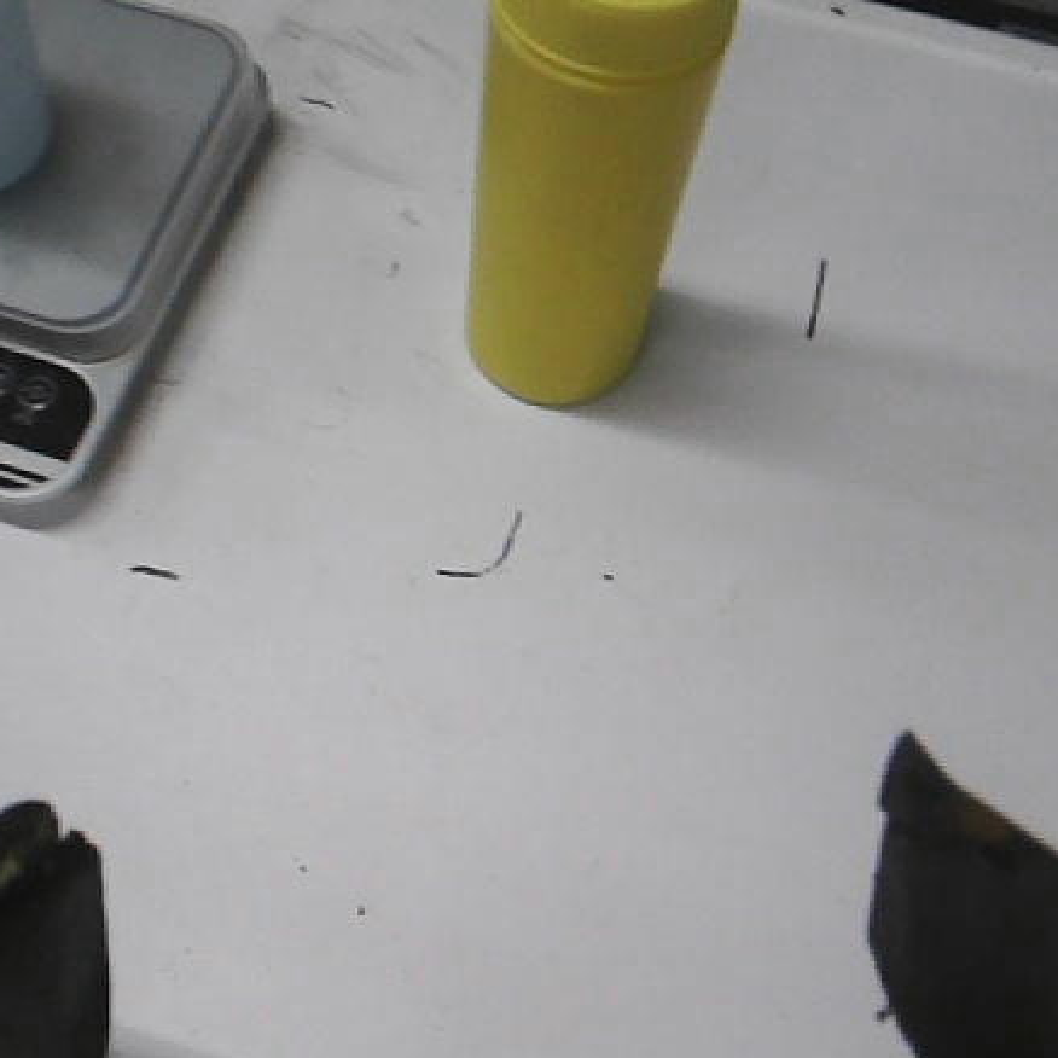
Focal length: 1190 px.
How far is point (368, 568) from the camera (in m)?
0.392
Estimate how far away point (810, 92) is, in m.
0.499
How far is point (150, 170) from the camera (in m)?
0.411
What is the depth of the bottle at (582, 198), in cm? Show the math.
Real size ~ 5.9 cm
Endpoints: (477, 191), (679, 206)
Size in pixels = sqrt((679 - 477)**2 + (206 - 191)**2) = 203 px
Depth = focal length * real size / size in pixels = 1190 * 5.9 / 203 = 34.6 cm
